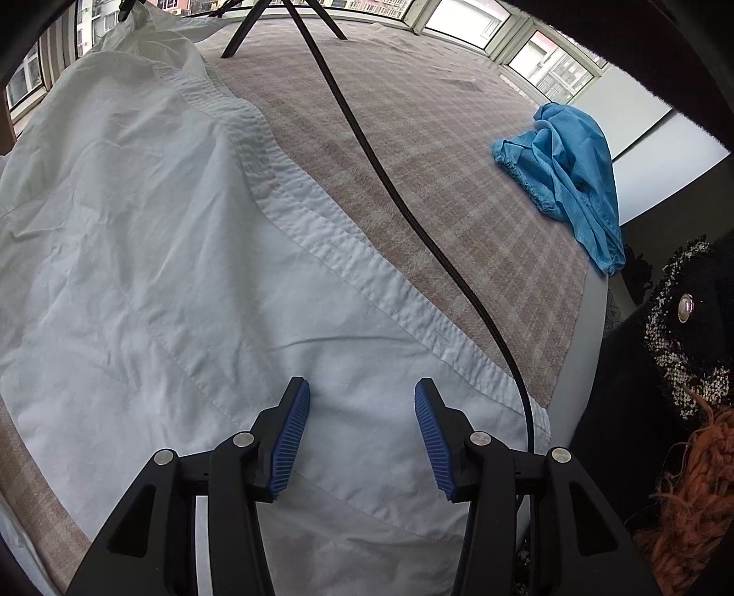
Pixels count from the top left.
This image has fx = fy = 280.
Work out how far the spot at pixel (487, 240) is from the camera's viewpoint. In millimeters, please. 215 mm.
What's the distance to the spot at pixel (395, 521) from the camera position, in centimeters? 10.4 cm.
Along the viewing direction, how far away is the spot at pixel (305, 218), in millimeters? 151 mm.
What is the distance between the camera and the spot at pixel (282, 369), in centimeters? 11.7 cm.
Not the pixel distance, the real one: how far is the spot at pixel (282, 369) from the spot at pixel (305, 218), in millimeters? 84 mm.
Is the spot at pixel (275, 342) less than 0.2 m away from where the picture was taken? Yes.
